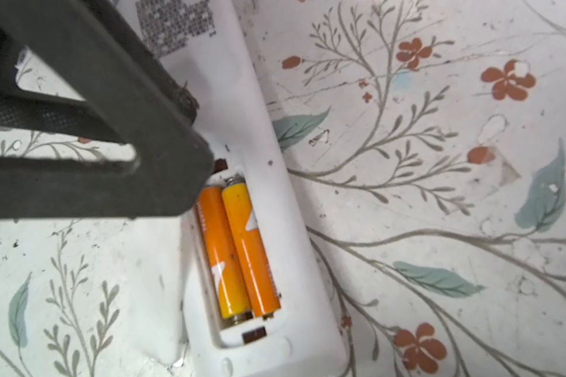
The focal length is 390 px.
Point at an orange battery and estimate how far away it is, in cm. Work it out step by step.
Location: (236, 195)
Opposite edges: (230, 179), (268, 314)
Span in the image = √((268 − 230)² + (314 − 179)²) = 140 px
Real span ≈ 4.5 cm
Distance = focal length × real span / span in the image = 390 × 4.5 / 140 = 12.5 cm
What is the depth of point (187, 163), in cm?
8.2
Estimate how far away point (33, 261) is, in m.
0.174
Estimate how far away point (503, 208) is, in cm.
13.5
